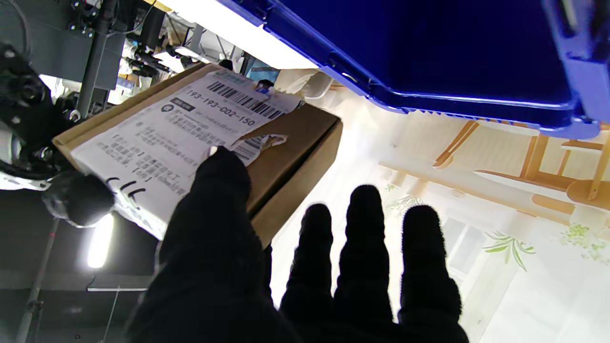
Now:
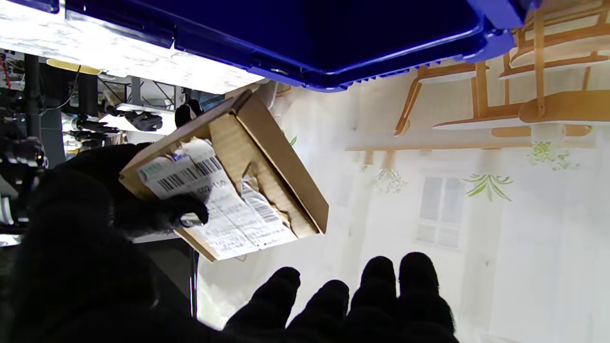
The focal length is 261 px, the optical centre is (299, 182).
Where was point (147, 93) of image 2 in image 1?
[206, 42]
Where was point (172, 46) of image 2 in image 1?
[261, 26]
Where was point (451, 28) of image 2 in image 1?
[538, 95]
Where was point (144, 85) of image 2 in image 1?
[205, 34]
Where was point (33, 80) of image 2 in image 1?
[110, 1]
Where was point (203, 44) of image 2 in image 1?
[289, 32]
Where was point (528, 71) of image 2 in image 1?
[594, 149]
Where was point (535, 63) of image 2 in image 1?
[605, 144]
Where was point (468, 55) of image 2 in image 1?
[545, 128]
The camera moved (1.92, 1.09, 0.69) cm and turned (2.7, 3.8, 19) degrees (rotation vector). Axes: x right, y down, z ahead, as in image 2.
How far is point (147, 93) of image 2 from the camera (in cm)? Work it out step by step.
In image 1: (206, 42)
Lens distortion: small
Without the rotation = (206, 42) rotated by (-2.7, -3.8, -19) degrees = (149, 94)
Parallax in x = 149 - 147 = 2 px, too small to triangulate
Estimated depth ~ 259.4 cm
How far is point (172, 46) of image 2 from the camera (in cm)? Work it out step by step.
In image 1: (261, 26)
Lens distortion: small
Without the rotation = (261, 26) rotated by (-2.7, -3.8, -19) degrees = (198, 63)
Parallax in x = 198 - 172 = 26 px
Pixels from centre = 198 - 299 = -101 px
Depth = (focal length * move right - pixels from centre * move ahead) / parallax = (261 * 1.92 - (-101) * 0.69) / 26 = (501.12 - (-69.69)) / 26 = 570.81 / 26 = 22.0 cm
